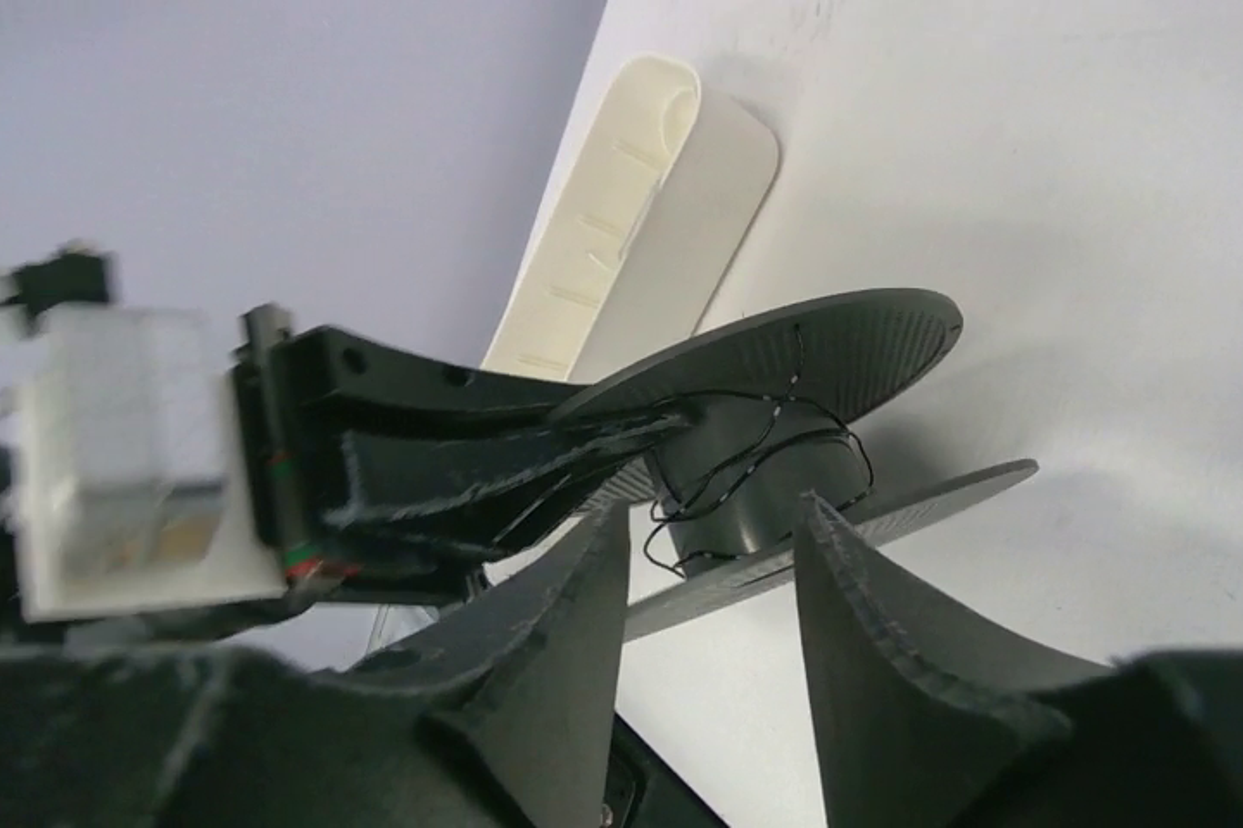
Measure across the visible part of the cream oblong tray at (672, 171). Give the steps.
Real span ≈ 12.6 cm
Opposite edges: (556, 202), (717, 282)
Apparent span = √((717 - 556)² + (282 - 202)²) = 180 px
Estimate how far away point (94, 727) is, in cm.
3.0
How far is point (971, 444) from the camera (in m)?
0.353
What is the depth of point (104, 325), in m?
0.133
